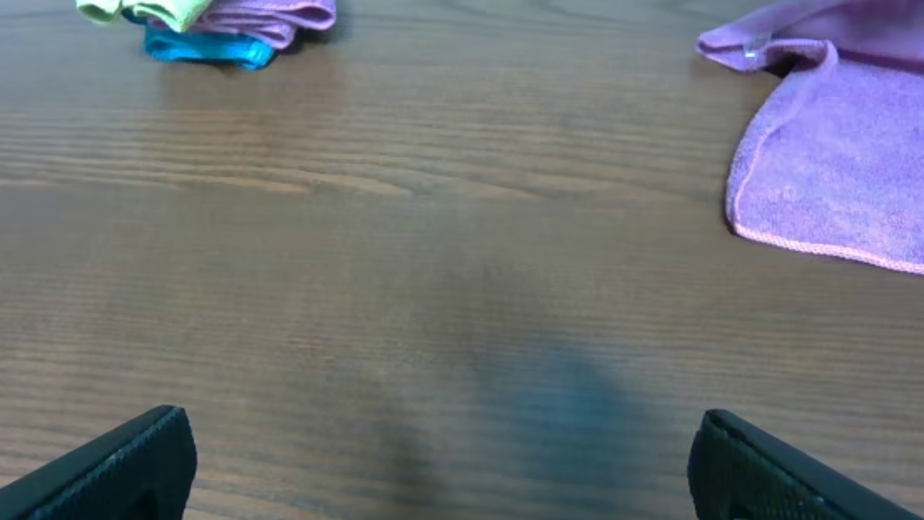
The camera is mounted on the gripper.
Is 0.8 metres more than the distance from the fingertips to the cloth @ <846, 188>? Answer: yes
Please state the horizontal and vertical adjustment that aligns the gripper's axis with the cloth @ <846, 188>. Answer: 0.237 metres to the right, then 0.035 metres down
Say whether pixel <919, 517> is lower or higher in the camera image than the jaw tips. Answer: lower
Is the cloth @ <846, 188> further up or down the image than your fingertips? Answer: up
